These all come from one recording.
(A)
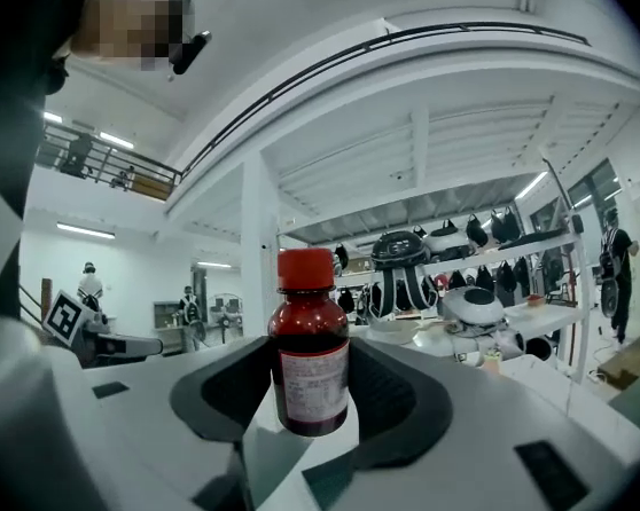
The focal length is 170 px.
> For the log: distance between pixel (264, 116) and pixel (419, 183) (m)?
2.11
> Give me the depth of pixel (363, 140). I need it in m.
1.67
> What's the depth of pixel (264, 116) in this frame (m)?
1.29
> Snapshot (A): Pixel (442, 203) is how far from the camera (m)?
1.01
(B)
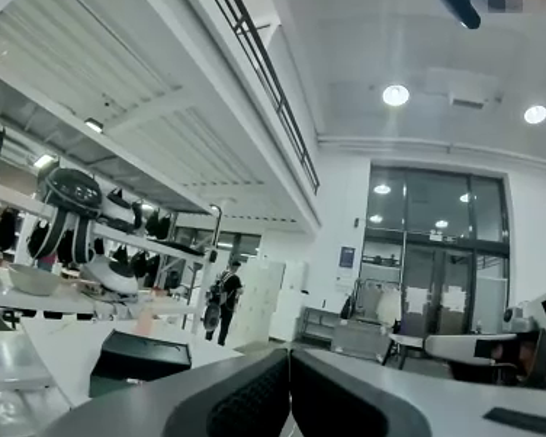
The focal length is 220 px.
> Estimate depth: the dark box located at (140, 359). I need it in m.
0.46
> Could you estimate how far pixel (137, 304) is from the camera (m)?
1.22
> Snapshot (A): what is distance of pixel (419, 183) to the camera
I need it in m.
2.20
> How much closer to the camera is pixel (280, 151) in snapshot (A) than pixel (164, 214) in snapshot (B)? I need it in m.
0.59
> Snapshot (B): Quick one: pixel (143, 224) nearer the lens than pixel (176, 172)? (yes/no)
Yes.
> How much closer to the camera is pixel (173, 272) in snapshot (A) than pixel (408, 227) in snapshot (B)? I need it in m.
0.74
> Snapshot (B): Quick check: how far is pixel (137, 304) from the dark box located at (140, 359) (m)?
0.94
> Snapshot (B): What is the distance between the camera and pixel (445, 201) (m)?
4.21
